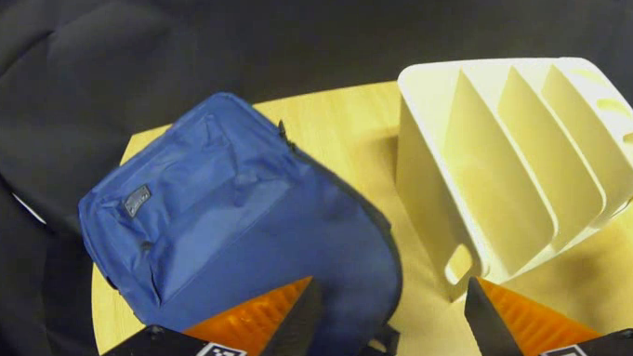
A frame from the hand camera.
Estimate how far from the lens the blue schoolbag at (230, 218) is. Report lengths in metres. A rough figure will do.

approx. 0.33 metres

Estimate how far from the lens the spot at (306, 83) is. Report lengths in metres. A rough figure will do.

approx. 0.52 metres

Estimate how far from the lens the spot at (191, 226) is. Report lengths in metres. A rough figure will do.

approx. 0.32 metres

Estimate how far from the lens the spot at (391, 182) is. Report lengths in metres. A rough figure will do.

approx. 0.43 metres

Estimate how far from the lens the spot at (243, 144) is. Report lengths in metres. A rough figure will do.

approx. 0.38 metres

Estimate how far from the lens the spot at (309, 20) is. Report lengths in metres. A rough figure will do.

approx. 0.40 metres

